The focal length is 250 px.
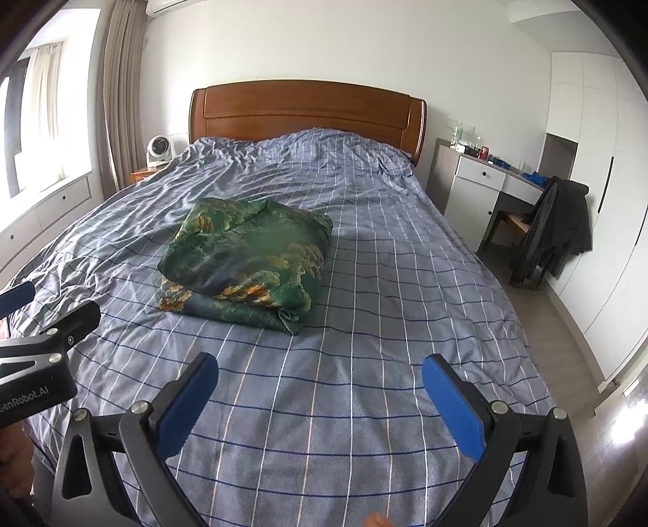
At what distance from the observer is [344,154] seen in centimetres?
136.1

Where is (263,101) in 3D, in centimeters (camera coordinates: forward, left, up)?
(149.6, 41.9, 134.4)

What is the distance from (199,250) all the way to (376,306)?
32.3 cm

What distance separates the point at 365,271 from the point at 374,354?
0.732 ft

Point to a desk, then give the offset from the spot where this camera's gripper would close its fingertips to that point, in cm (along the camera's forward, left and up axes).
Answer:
(486, 183), offset (126.6, -119.7, 73.2)

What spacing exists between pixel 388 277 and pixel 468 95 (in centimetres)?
207.5

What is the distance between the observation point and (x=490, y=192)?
144.3cm

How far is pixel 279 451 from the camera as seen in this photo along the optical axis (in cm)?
23.4

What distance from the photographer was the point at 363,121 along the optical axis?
1557 millimetres

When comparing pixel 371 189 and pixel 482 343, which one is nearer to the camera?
pixel 482 343

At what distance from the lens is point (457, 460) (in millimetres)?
227

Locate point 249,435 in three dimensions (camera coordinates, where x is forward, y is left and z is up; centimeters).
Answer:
(24.5, 8.2, -18.4)

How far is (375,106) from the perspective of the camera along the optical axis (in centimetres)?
149.2

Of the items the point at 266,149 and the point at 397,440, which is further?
the point at 266,149

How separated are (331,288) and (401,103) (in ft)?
5.79

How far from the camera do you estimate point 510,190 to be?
1.40 meters

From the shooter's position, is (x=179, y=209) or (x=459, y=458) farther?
(x=179, y=209)

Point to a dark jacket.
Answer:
[559,227]

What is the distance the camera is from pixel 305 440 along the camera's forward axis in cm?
25.0
